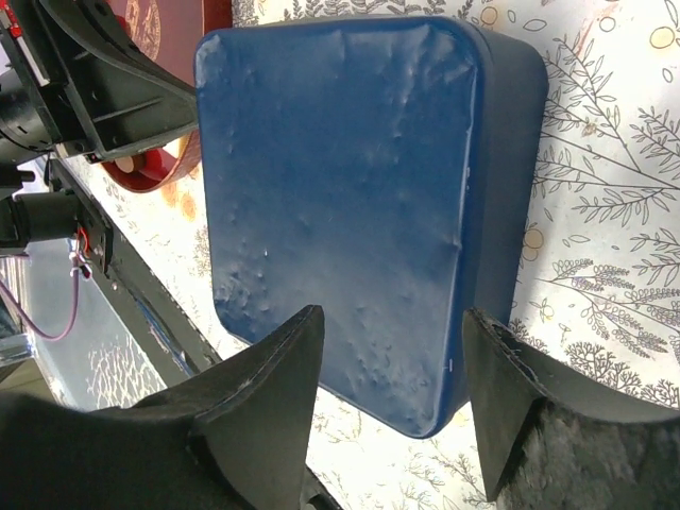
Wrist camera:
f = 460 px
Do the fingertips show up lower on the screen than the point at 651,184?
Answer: Yes
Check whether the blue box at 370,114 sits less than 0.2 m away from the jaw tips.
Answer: Yes
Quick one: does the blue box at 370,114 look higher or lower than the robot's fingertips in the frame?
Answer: Higher
